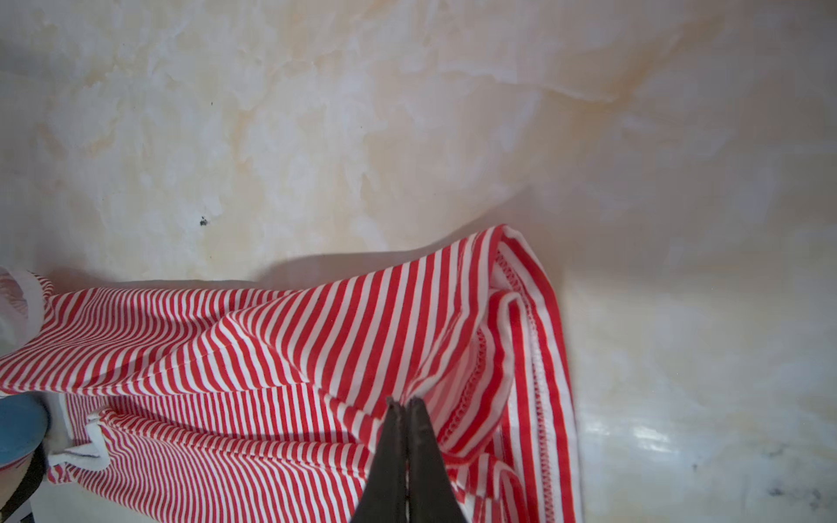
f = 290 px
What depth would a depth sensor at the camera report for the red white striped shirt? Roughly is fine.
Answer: It's roughly 8 inches from the lens.
